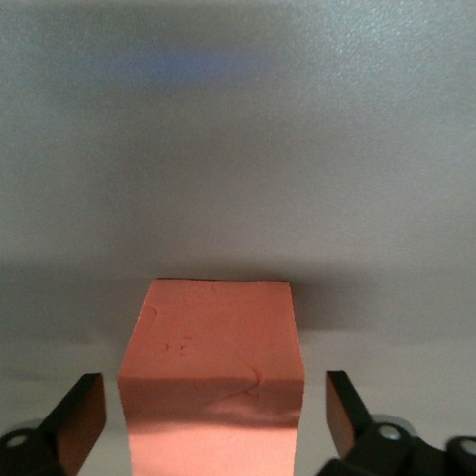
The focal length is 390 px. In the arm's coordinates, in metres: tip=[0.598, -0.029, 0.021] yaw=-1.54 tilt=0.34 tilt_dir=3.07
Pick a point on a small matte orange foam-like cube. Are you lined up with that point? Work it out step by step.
Small matte orange foam-like cube: at (211, 379)
Where the gripper would land: (216, 379)
Offset right in the image ≈ 0.002 m
Offset up in the image ≈ 0.028 m
Image right, in the arm's axes = (cos(yaw), sin(yaw)) = (cos(-1.54), sin(-1.54)) = (0.031, -1.000)
Image up, in the arm's axes = (-sin(yaw), cos(yaw)) = (1.000, 0.031)
Move = offset right * image right + offset up * image up = 0.002 * (0.031, -1.000) + 0.028 * (1.000, 0.031) = (0.028, -0.001) m
Target = tip + move = (0.598, -0.029) + (0.028, -0.001) = (0.626, -0.030) m
Length of the move = sqrt(0.028^2 + (-0.001)^2) = 0.028 m
Lined up (within 0.02 m)? 0.028 >= 0.02, so no
